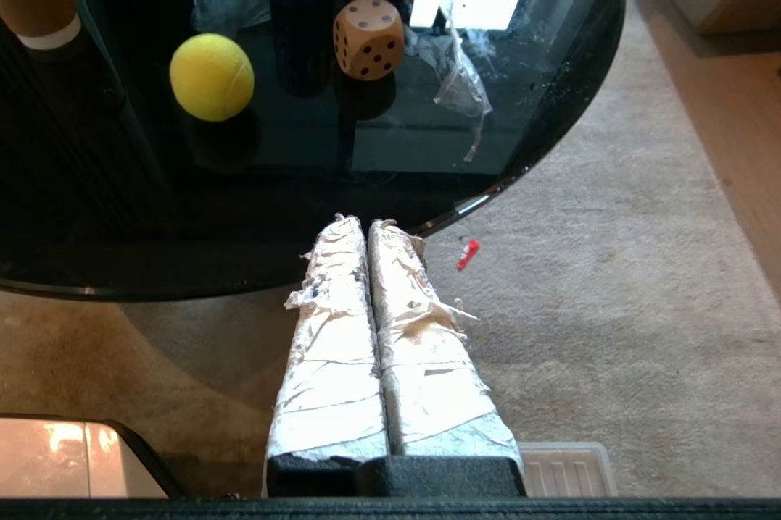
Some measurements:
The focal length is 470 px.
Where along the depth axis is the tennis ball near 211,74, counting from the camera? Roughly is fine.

Depth: 355 mm.

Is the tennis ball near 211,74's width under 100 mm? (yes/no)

yes

